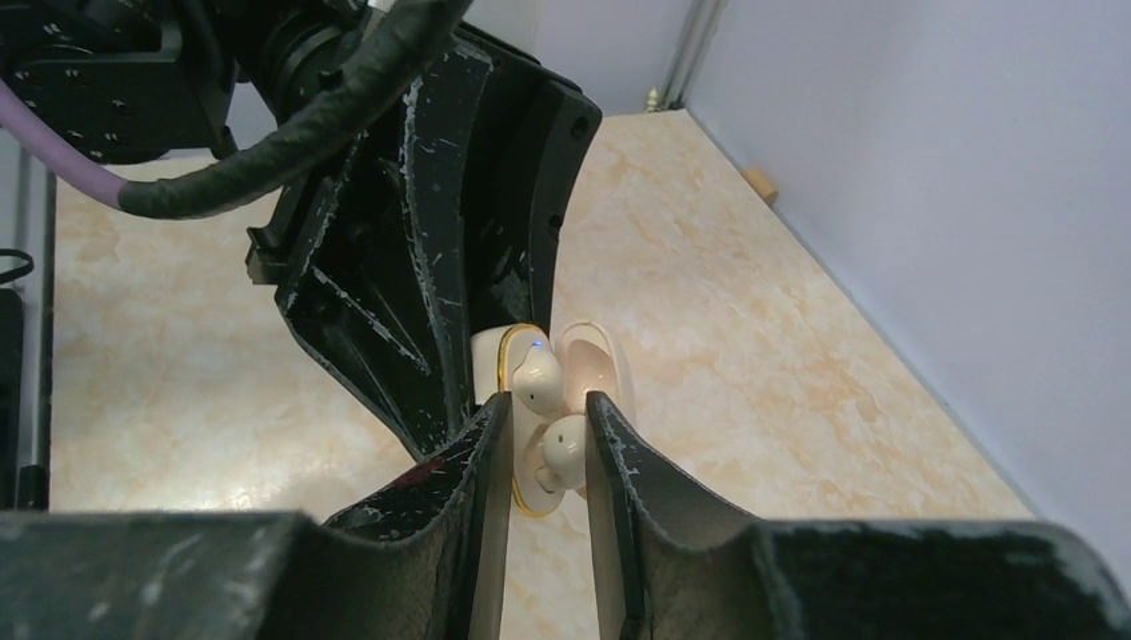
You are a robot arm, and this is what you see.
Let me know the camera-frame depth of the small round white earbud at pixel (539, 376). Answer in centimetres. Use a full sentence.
Measured from the camera, the small round white earbud at pixel (539, 376) is 15.3 centimetres away.
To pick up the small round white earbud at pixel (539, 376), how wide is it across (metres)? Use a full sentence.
Edge to edge, the small round white earbud at pixel (539, 376) spans 0.014 metres.
